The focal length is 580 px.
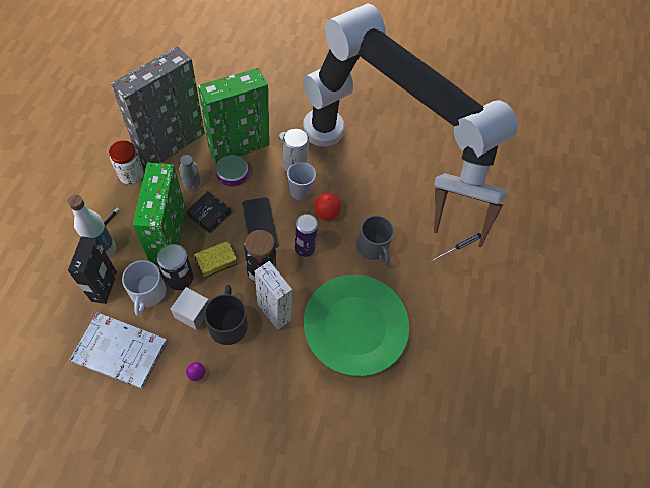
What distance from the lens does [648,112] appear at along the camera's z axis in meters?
1.78

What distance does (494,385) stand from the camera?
4.420 ft

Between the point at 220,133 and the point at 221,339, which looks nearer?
the point at 221,339

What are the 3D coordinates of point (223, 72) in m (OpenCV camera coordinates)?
(-0.303, -0.513, 1.729)

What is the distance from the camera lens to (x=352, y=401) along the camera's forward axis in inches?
51.46

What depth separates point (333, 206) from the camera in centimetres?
147.0

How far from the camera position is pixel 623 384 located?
53.97 inches

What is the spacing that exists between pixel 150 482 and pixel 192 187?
714 millimetres

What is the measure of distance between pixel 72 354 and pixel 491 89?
1383 millimetres

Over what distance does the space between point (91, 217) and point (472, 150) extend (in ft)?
2.77

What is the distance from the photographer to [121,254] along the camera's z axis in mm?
1432

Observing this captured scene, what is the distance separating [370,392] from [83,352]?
0.66m

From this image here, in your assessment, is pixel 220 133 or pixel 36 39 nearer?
pixel 220 133

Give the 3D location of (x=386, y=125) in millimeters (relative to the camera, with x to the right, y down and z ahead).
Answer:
(179, -345, 1681)

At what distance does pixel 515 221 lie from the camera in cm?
156.1

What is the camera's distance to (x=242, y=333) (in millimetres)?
1334

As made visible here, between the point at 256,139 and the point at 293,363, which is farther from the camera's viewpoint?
the point at 256,139
